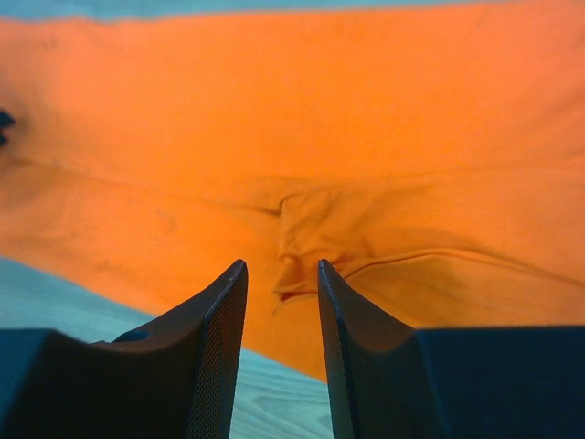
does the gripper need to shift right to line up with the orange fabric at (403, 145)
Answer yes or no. Yes
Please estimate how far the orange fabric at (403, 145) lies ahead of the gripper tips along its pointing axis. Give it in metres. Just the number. 0.073
